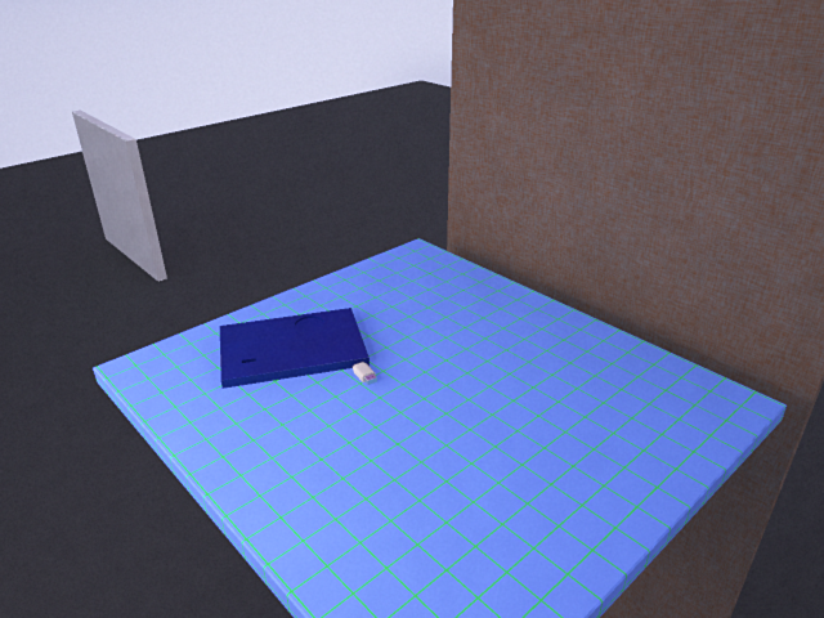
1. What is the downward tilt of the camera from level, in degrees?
31°.
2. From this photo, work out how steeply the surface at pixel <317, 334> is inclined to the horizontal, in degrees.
5°.
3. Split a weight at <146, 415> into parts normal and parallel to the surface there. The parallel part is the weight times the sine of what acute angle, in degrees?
1°.
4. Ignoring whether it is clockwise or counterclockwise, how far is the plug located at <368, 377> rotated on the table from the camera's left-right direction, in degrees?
58°.
